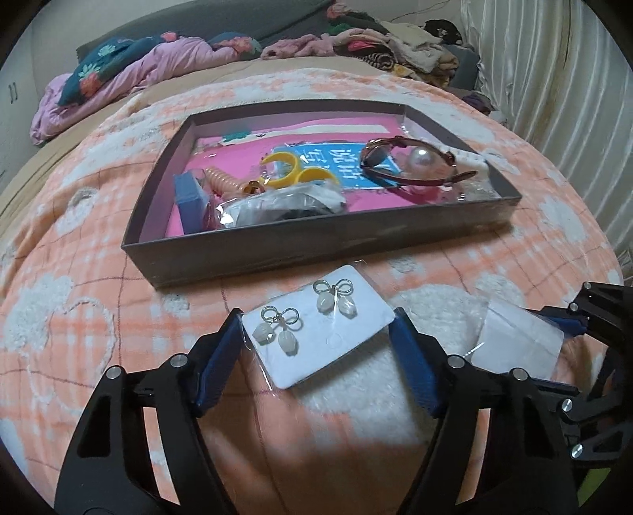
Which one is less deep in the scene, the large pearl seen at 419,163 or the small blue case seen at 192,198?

small blue case

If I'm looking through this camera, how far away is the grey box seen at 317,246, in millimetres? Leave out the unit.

137

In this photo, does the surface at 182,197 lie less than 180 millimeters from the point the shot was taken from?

Yes.

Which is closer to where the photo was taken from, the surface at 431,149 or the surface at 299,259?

surface at 299,259

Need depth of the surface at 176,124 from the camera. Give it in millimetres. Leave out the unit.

303

